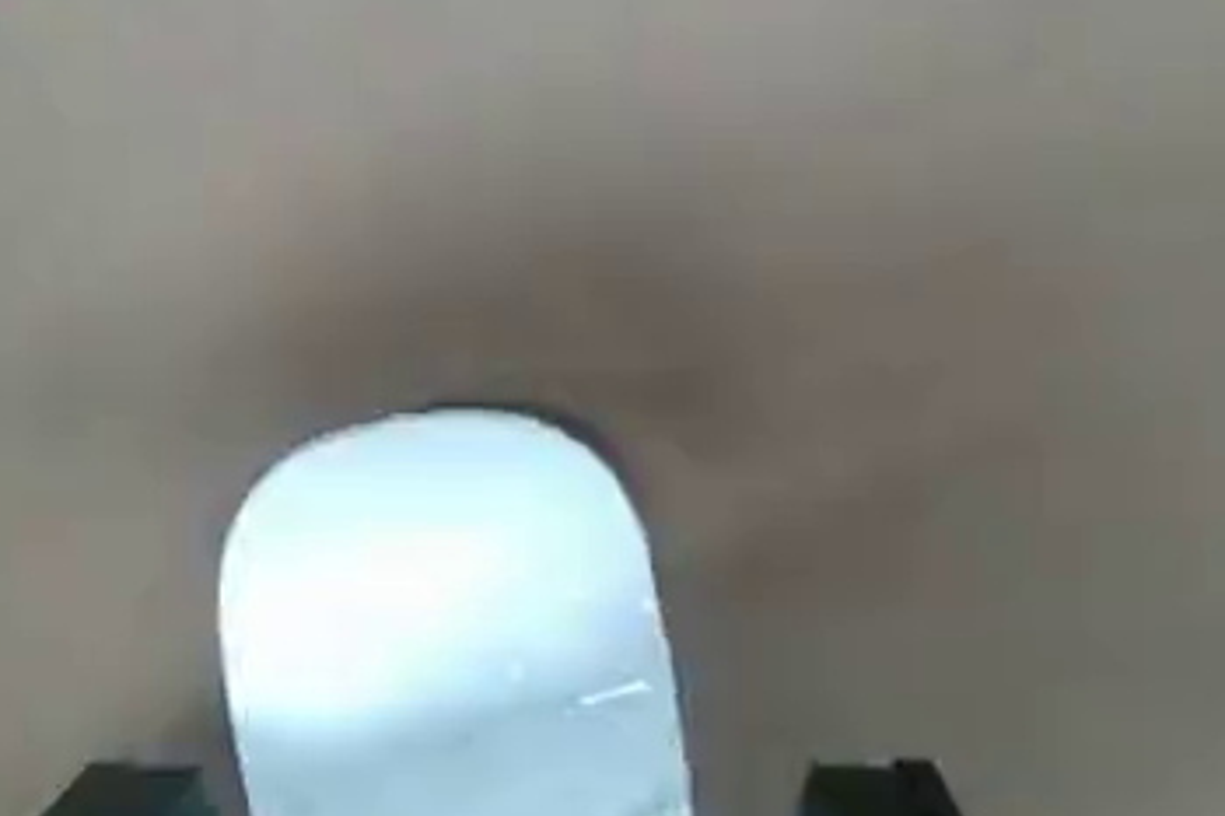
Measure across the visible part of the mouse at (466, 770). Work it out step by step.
Real span ≈ 5.8 cm
Edge pixels: (249, 812), (679, 731)
Span in the image = √((679 - 249)² + (812 - 731)²) = 438 px
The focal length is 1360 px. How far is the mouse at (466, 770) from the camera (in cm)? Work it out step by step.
Distance = focal length × real span / span in the image = 1360 × 5.8 / 438 = 18.0 cm
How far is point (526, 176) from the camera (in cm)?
17.7
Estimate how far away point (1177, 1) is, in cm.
16.9
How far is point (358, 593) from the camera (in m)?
0.173
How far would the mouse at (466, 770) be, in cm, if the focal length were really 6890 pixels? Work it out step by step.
Distance = focal length × real span / span in the image = 6890 × 5.8 / 438 = 91.2 cm
